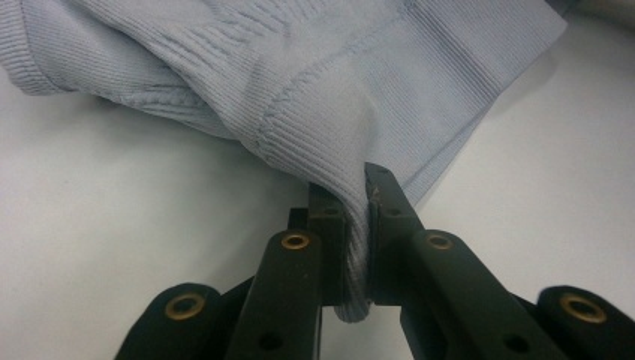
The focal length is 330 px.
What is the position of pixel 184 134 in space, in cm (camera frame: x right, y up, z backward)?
(-5.4, 1.9, -13.2)

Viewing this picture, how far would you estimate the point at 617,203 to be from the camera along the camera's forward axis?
14.1cm

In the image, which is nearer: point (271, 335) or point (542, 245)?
point (271, 335)

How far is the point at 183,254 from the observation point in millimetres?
118

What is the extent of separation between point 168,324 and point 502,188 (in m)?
0.137

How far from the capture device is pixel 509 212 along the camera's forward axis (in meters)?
0.135

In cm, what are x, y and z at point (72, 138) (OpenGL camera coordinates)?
(-10.1, 1.7, -13.3)

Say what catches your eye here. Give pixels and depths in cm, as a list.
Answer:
- ribbed fabric [358, 225]: 8.7 cm

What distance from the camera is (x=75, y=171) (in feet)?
0.417

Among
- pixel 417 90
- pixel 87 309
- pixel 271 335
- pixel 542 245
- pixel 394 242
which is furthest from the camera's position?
pixel 417 90

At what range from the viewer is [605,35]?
0.602 feet

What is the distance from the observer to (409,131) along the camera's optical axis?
5.62 inches

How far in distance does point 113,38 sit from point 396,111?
0.112 metres

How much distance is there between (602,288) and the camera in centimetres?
12.5

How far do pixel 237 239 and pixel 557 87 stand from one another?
6.83 inches

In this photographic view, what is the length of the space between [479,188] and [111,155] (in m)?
0.154

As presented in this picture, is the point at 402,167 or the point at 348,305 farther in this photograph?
the point at 402,167

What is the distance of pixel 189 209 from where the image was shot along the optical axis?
0.410 feet
